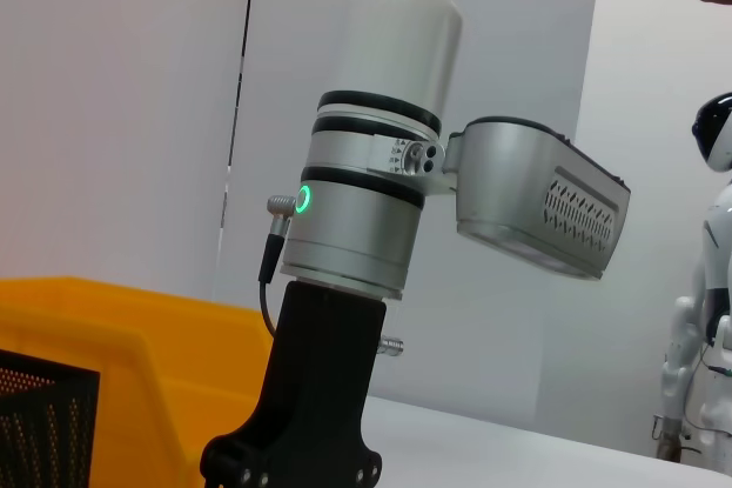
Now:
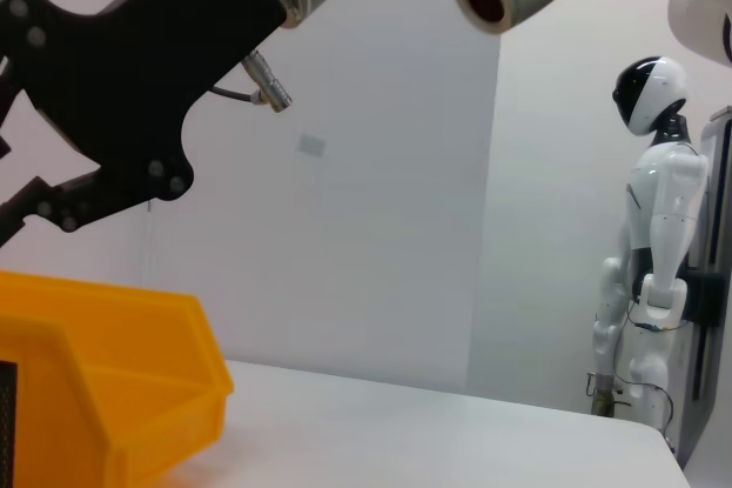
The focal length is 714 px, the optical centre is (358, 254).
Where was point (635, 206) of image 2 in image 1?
[712, 244]
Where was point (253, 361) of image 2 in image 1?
hidden
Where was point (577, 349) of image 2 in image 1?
[643, 390]
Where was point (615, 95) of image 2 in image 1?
[694, 129]
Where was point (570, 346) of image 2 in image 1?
[636, 386]
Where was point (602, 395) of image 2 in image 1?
[668, 439]
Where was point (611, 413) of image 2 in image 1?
[678, 459]
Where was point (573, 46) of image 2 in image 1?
[651, 78]
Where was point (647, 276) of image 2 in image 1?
[724, 318]
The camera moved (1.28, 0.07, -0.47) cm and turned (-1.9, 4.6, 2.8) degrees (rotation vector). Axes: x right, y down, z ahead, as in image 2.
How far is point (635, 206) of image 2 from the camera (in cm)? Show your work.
Same point in image 1: (712, 244)
Lens distortion: small
With the camera's turn undone = (712, 244) rotated by (1.9, -4.6, -2.8) degrees = (642, 206)
Shift in x = 642 - 635 = 7 px, too small to triangulate
Estimated depth ~ 190.4 cm
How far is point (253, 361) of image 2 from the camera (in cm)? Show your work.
Same point in image 1: hidden, so can't triangulate
Estimated depth ~ 83.6 cm
